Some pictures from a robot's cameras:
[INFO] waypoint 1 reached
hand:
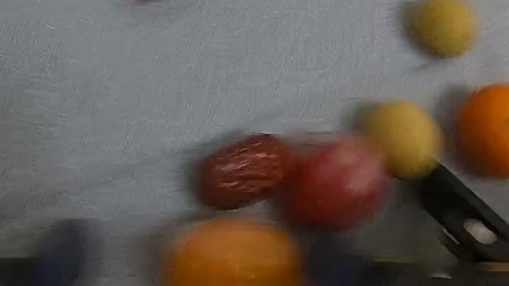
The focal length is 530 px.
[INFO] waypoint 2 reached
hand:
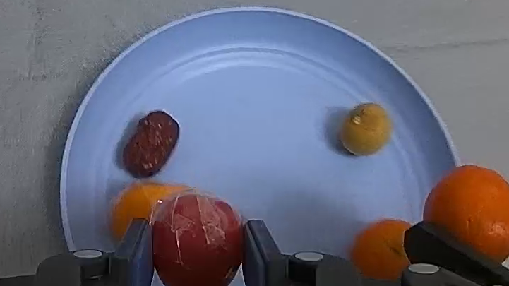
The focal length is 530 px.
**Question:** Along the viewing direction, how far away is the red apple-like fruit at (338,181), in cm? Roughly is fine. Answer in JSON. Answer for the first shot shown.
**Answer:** {"result_cm": 16}

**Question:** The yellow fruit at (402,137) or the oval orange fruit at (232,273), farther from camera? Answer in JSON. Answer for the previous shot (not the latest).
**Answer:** {"result": "yellow fruit"}

